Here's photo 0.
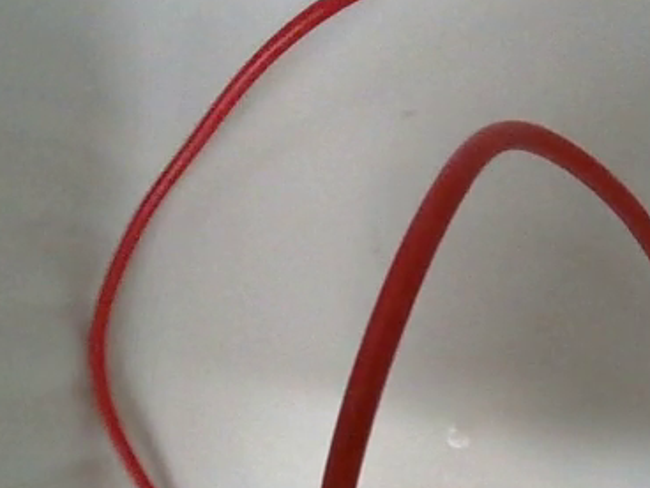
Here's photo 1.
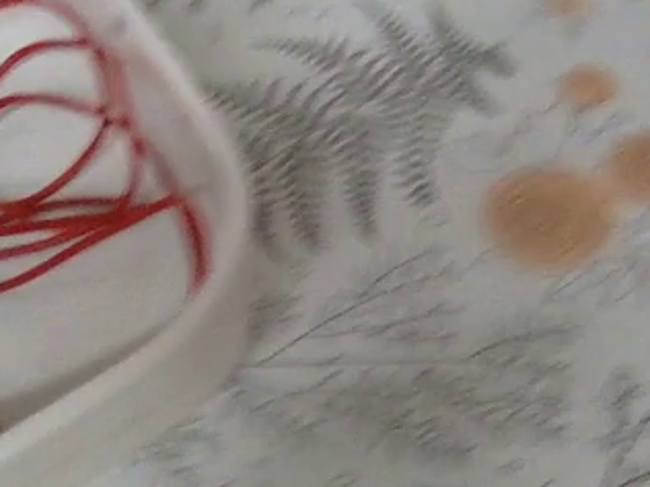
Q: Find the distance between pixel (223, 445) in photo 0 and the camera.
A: Looks like 136 mm.
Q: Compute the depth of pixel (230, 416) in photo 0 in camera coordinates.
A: It's roughly 136 mm from the lens.
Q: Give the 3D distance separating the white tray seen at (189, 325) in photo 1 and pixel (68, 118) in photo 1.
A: Approximately 147 mm.
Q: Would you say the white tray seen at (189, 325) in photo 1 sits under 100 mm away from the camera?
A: No.
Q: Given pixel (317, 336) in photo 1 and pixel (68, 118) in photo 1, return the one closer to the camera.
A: The closer one is pixel (317, 336) in photo 1.
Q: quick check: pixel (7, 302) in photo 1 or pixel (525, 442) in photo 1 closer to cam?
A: pixel (525, 442) in photo 1
